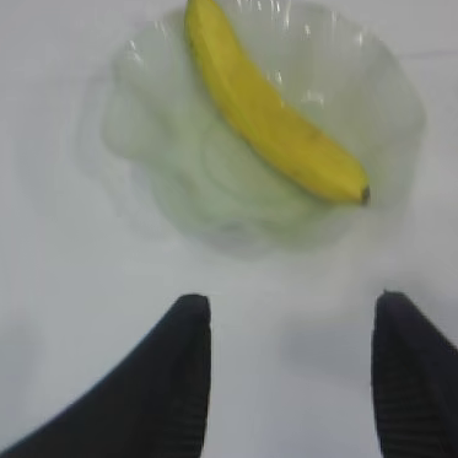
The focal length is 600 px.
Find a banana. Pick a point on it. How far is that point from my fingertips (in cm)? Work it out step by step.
Where the fingertips would meet: at (292, 336), depth ≈ 12.0 cm
Banana: at (279, 135), depth ≈ 41.2 cm
Forward = object depth - fingertip depth = 41.2 - 12.0 = 29.2 cm
Right of the fingertips ≈ -0.4 cm
Down from the fingertips ≈ -6.0 cm
Distance = √(forward² + right² + down²) = √(29.2² + (-0.4)² + (-6.0)²) = 29.8 cm
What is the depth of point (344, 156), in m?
0.40
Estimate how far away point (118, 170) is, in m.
0.42
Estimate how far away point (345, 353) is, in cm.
36.5
